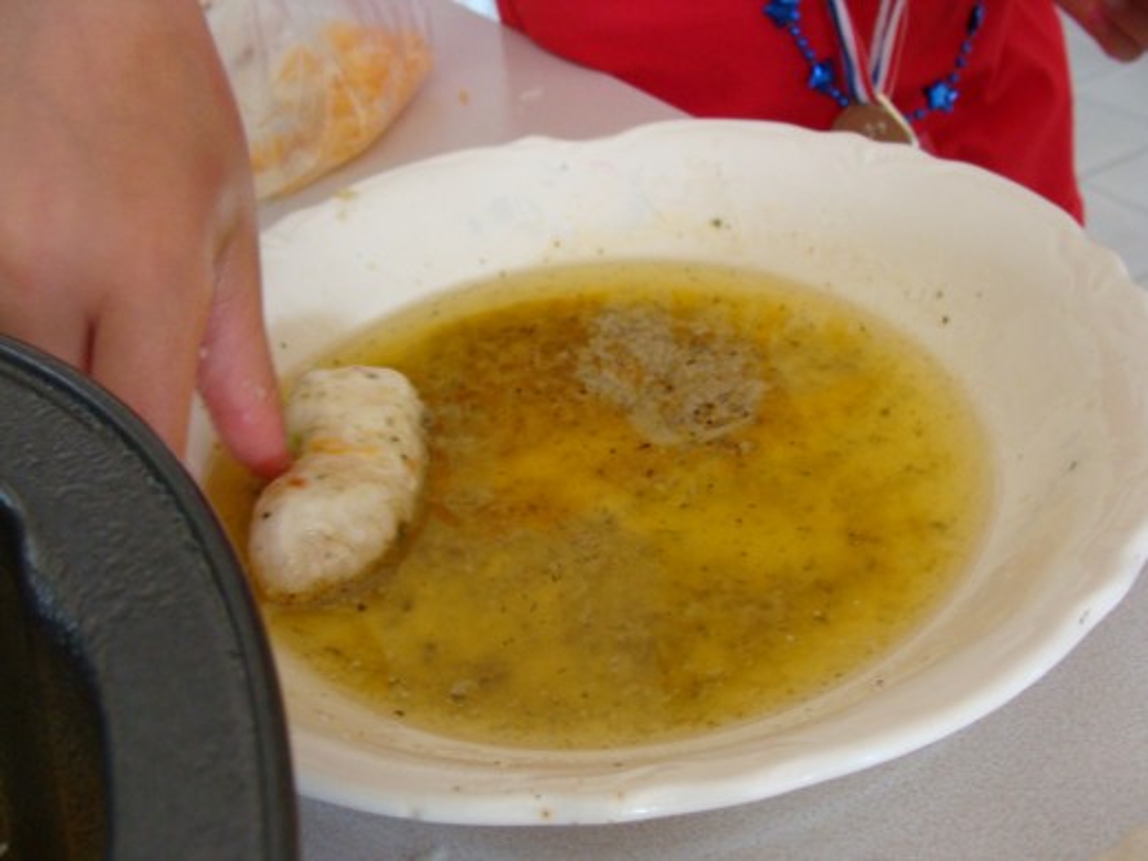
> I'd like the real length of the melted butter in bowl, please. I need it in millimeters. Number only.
165
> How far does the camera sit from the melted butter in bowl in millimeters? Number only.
442
